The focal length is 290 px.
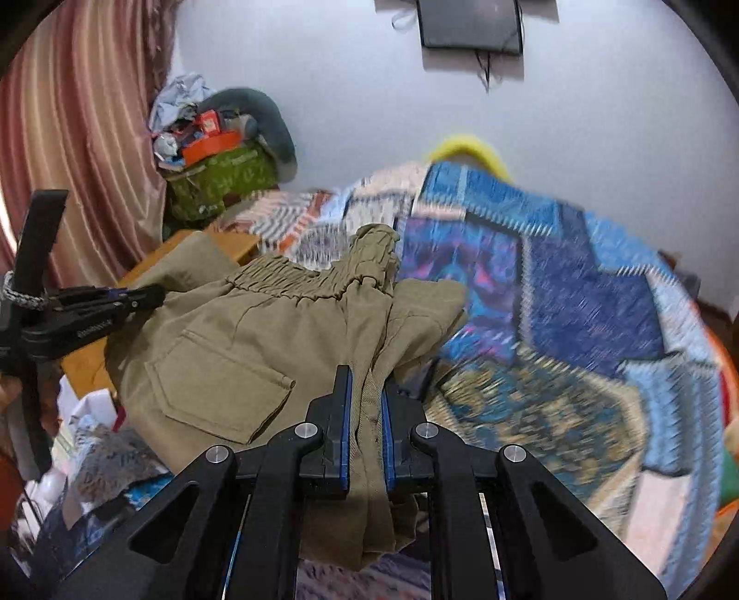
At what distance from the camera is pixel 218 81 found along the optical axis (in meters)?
1.121

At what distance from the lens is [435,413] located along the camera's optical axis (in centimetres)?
19.3

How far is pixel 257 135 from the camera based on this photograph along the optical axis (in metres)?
1.167

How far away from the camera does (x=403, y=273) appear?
0.402m

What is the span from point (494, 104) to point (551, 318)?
1.038m

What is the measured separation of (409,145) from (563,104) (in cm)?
72.7

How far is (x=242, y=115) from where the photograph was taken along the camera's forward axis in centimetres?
106.6

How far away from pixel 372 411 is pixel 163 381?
0.136 metres

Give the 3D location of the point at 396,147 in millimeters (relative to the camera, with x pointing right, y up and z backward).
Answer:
(156, 719, -1139)

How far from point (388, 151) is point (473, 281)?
106.7 cm

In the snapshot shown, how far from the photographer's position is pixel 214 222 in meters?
0.818

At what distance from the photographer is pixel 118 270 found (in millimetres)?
1049

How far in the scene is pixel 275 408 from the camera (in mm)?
121

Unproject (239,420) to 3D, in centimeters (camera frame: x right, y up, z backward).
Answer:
(-5.8, -5.4, -12.0)

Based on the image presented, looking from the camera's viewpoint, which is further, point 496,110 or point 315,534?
point 496,110

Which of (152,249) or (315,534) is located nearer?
(315,534)

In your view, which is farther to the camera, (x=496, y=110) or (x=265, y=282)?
(x=496, y=110)
